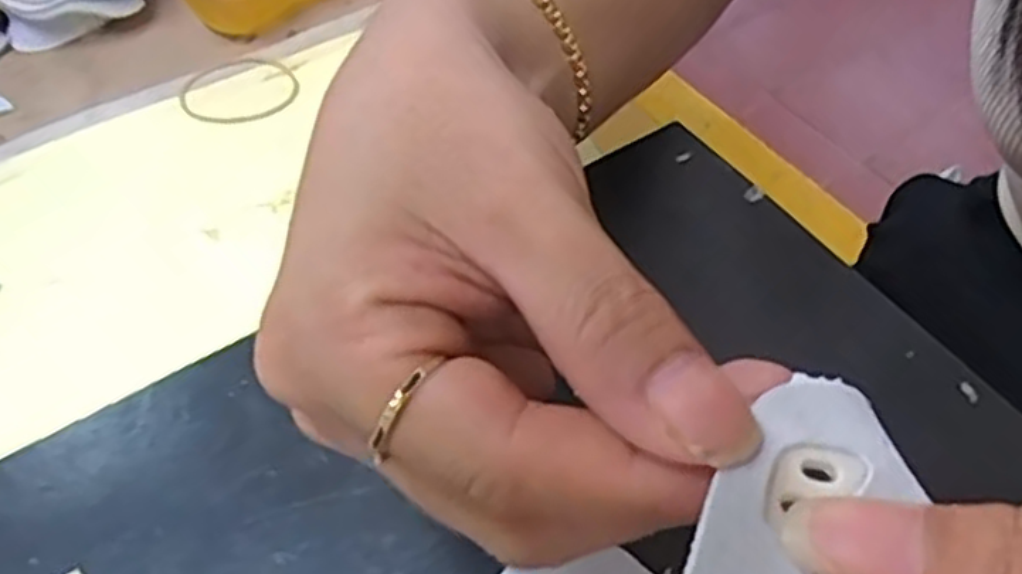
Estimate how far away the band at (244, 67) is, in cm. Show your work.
Endpoints: (182, 110), (296, 75)
Physical size ≈ 5.0 cm
Size in the image = √((296 - 182)² + (110 - 75)²) = 119 px
Focal length ≈ 900 px
Depth = focal length · physical size / size in the image = 900 · 5.0 / 119 = 37.8 cm
